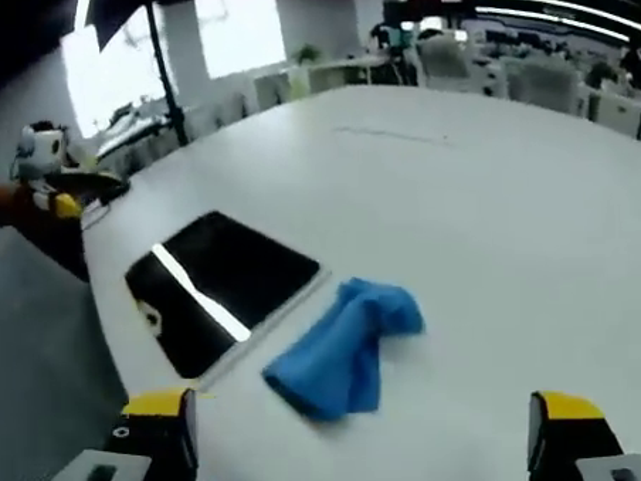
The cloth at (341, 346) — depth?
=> The cloth at (341, 346) is at a depth of 172 millimetres.
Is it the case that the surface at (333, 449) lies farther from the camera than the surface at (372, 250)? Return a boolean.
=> false
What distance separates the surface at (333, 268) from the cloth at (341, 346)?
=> The 3D distance between the surface at (333, 268) and the cloth at (341, 346) comes to 107 millimetres.
